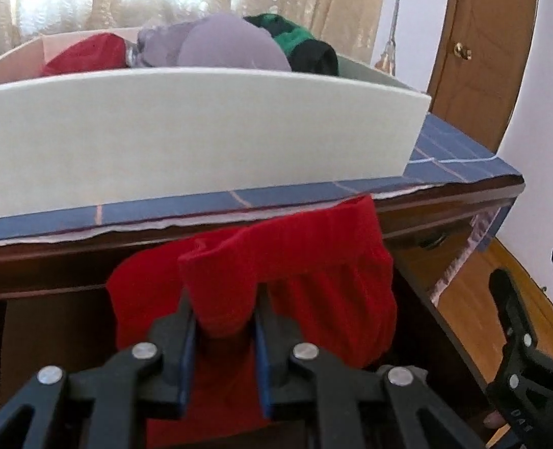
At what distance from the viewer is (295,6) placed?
0.610 metres

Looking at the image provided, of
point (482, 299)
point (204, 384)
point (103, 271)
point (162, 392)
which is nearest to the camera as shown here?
point (162, 392)

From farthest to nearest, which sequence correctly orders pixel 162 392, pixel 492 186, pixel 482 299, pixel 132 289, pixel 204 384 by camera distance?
pixel 482 299 → pixel 492 186 → pixel 132 289 → pixel 204 384 → pixel 162 392

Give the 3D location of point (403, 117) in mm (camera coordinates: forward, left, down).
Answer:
(237, -110, -87)

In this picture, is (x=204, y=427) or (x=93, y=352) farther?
(x=93, y=352)

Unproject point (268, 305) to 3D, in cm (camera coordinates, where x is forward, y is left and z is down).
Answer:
(10.2, 0.2, 2.7)

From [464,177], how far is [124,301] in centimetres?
36.9

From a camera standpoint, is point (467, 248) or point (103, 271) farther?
point (467, 248)

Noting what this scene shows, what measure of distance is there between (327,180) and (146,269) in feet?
0.538

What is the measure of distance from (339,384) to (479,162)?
0.480 m

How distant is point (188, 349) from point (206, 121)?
0.129 metres

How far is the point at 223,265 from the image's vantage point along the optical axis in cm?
9.0

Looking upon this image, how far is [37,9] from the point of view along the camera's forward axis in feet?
1.209

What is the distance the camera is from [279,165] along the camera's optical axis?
0.705ft

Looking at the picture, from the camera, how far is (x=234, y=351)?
0.100m

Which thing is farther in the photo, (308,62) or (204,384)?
(308,62)

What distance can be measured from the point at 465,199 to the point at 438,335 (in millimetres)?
158

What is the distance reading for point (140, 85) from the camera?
0.134 meters

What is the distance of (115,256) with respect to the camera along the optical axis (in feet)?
0.540

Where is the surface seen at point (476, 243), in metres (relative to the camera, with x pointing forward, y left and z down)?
(0.567, -0.431, 0.044)

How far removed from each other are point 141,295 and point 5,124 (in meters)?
0.116

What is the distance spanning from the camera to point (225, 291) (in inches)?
3.57

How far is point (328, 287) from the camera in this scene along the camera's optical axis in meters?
0.131
